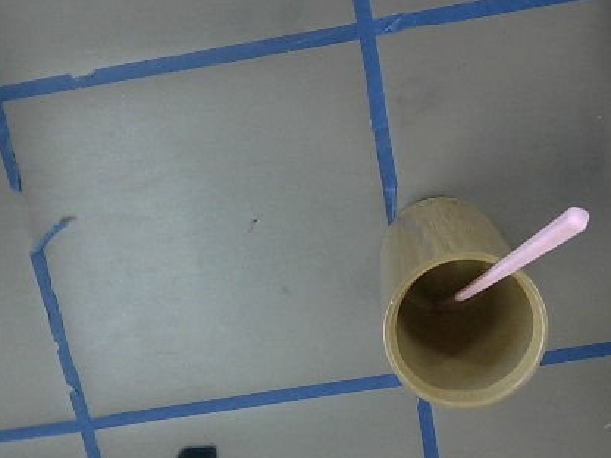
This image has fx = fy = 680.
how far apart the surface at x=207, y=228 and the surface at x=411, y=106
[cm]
15.9cm

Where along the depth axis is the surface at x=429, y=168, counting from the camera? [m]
0.440m

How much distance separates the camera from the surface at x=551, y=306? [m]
0.455m

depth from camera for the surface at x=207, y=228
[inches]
18.4in

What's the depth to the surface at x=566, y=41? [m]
0.408m

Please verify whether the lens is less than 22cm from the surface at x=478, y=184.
Nope

